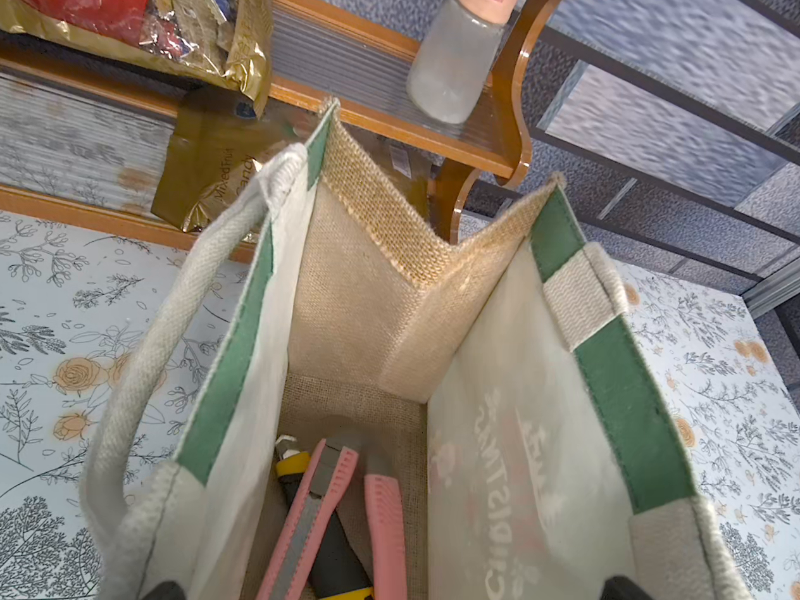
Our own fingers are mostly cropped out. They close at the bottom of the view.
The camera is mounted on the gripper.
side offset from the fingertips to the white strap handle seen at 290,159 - Left by 3.6 centimetres
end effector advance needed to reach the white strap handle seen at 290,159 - 10.9 centimetres
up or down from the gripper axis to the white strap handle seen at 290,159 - Up
